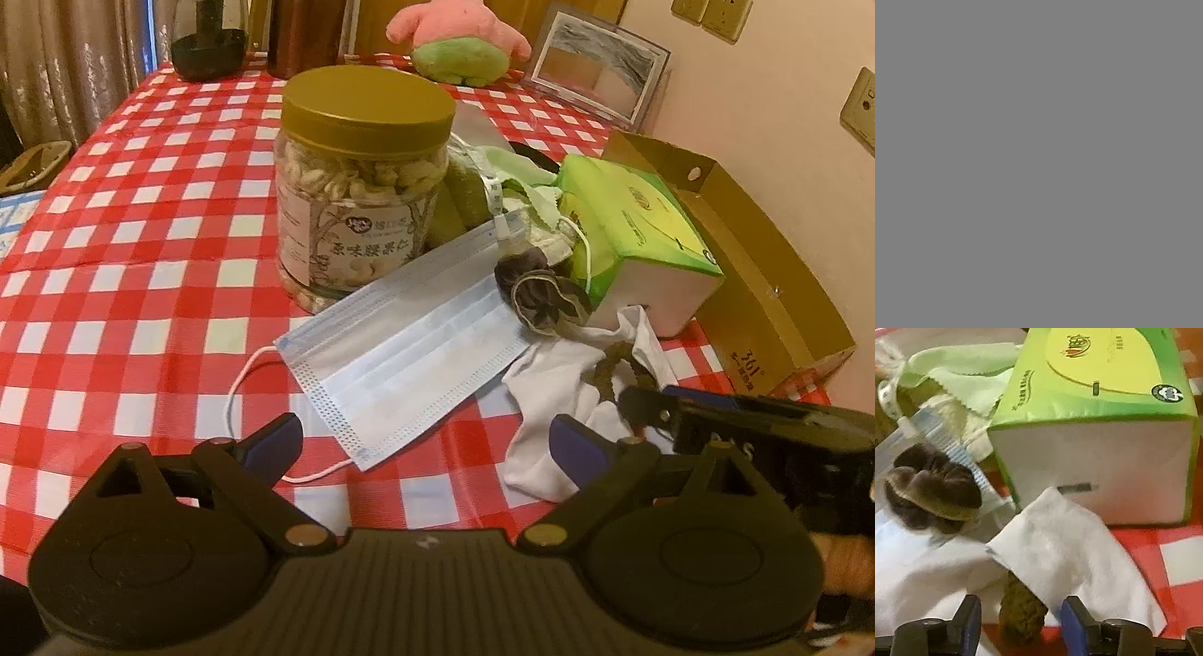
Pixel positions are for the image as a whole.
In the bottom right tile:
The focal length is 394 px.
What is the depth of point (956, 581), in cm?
18.8
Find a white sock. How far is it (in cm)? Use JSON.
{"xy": [1063, 552], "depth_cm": 17.6}
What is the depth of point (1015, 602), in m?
0.170
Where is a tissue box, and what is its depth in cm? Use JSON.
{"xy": [1100, 411], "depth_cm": 16.6}
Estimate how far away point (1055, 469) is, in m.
0.195
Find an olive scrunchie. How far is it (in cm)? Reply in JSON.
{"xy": [1024, 610], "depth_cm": 16.8}
